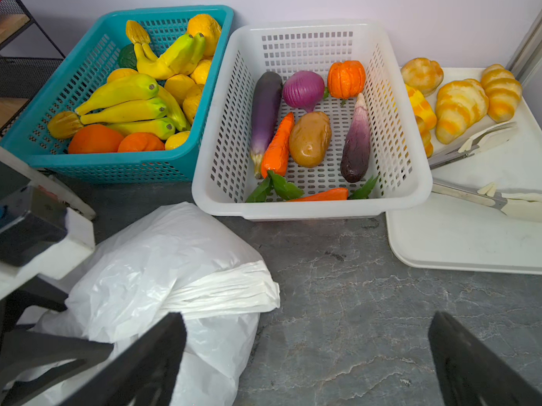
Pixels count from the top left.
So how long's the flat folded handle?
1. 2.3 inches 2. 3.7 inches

2

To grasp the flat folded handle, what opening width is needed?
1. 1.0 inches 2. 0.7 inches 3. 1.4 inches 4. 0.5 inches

3

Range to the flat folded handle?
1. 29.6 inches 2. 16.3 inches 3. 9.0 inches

3

